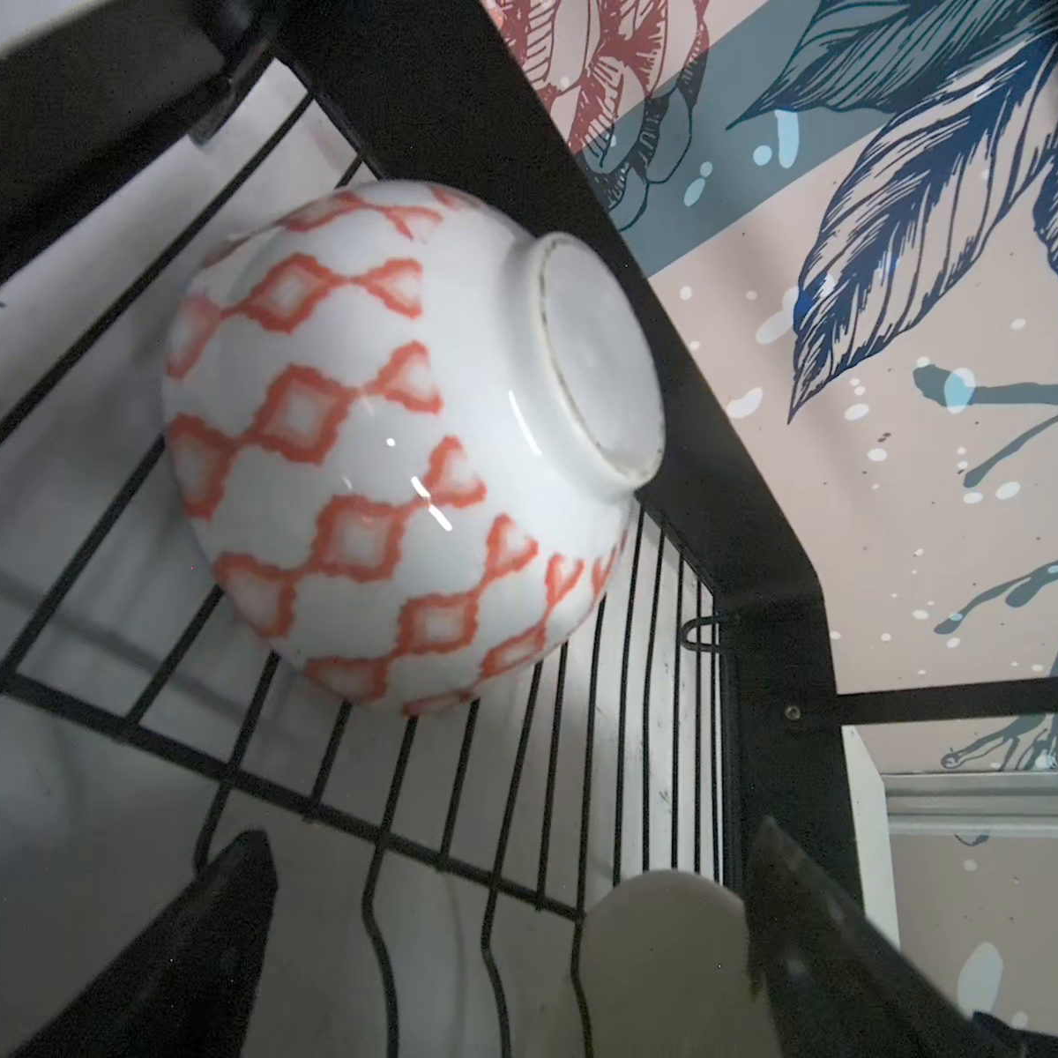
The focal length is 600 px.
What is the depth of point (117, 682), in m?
0.111
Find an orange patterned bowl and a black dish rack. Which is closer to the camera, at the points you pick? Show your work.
Orange patterned bowl: at (413, 406), depth ≈ 9.7 cm
Black dish rack: at (413, 75), depth ≈ 14.3 cm
Comparison: 9.7 < 14.3
Closer: orange patterned bowl
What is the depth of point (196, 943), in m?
0.072
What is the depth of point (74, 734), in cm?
10.5
